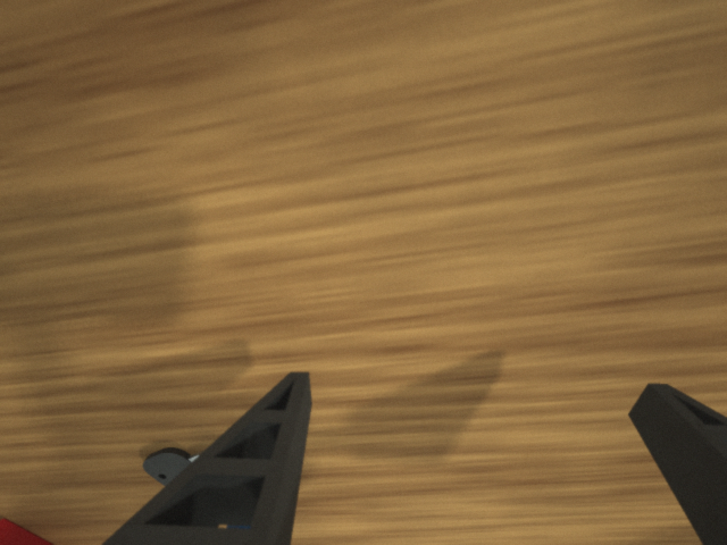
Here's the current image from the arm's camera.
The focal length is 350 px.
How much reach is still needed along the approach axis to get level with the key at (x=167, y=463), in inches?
About 1 in.
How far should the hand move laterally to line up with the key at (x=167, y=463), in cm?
Roughly 12 cm to the left.
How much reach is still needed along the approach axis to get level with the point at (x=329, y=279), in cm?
I'd say 4 cm.
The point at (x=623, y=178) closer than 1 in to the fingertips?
nope
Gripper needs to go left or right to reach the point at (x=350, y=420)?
Going by the photo, left.
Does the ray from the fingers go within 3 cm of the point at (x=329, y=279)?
nope
